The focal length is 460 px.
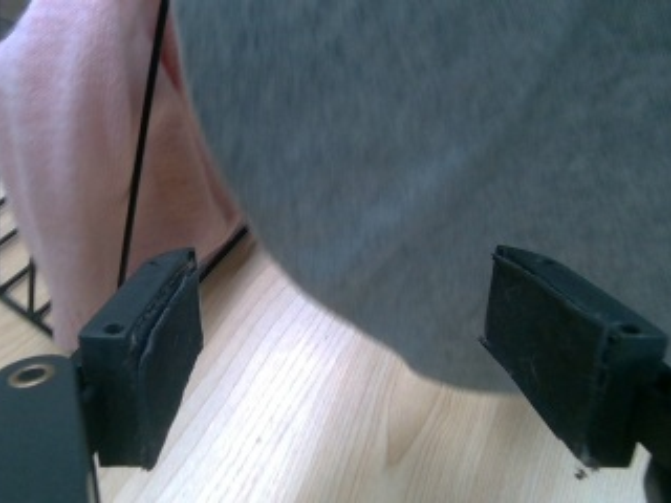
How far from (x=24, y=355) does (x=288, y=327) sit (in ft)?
0.49

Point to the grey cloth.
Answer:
(481, 158)

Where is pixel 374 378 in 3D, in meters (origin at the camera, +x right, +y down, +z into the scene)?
(0.022, 0.073, 0.263)

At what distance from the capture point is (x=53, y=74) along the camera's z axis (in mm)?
141

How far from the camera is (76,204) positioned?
171 millimetres

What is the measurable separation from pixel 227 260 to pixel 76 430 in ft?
0.82

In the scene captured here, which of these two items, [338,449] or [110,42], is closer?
[110,42]

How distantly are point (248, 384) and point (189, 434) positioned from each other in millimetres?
40

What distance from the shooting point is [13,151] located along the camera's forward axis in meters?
0.16

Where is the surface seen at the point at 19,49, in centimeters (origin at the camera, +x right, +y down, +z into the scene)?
(-10.4, -6.7, 14.0)

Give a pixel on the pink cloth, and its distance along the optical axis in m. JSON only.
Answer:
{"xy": [61, 135], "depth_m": 0.151}

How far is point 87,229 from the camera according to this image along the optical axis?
0.18 m

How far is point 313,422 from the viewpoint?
243mm

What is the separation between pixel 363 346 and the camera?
0.901 ft

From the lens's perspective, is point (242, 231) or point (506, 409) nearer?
point (506, 409)

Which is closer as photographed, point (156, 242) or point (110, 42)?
point (110, 42)

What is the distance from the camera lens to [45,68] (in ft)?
0.46

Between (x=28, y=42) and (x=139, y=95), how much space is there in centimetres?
3.9

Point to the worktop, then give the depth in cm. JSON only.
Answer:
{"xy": [302, 418], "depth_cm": 24.4}

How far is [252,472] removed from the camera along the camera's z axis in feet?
0.73
